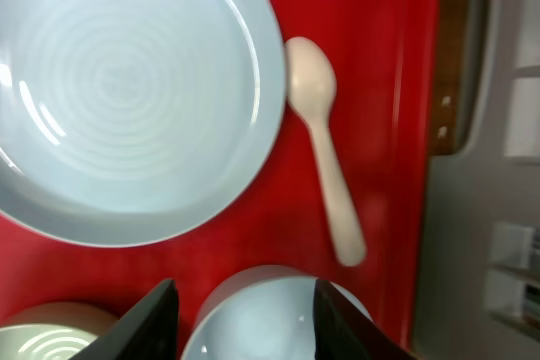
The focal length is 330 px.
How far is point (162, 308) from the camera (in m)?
0.078
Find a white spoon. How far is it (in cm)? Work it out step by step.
Position in the image: (311, 74)
Endpoints: (302, 37), (343, 264)
Span in the image = √((343 - 302)² + (264 - 37)²) = 231 px
Actual span ≈ 15.3 cm
Depth = focal length · actual span / span in the image = 330 · 15.3 / 231 = 21.9 cm
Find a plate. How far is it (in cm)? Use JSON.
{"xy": [104, 114], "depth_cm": 18.6}
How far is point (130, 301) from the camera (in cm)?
20.6
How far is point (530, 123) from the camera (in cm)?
17.9
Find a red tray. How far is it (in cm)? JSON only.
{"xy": [2, 270], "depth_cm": 18.9}
